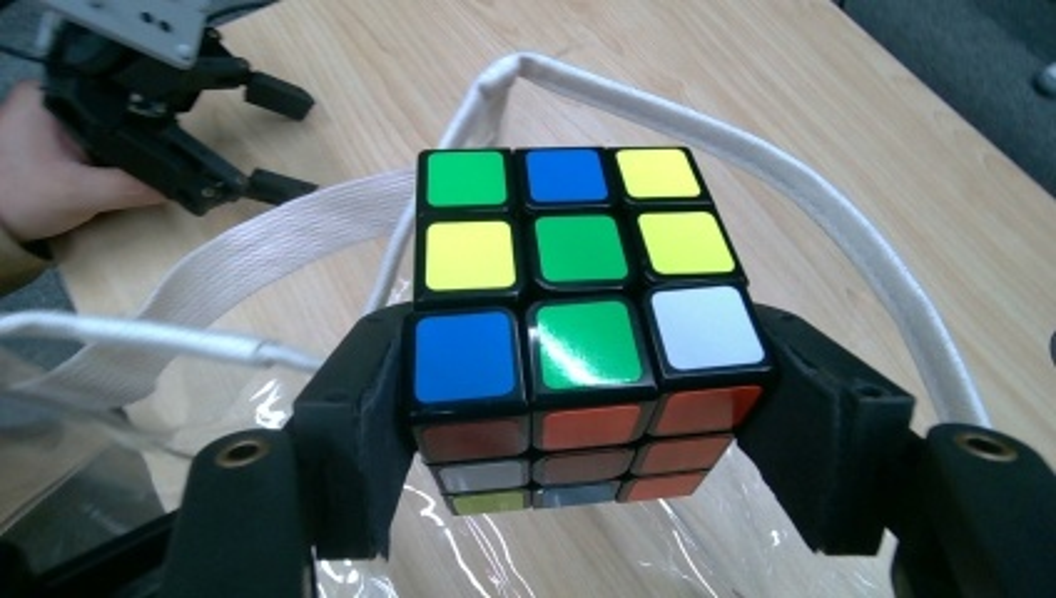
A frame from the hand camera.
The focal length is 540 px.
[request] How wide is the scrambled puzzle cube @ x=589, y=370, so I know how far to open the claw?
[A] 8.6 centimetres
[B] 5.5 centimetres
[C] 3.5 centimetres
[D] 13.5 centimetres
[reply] [B]
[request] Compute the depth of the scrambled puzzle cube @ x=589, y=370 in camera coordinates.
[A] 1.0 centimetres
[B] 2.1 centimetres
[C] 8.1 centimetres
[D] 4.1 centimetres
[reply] [C]
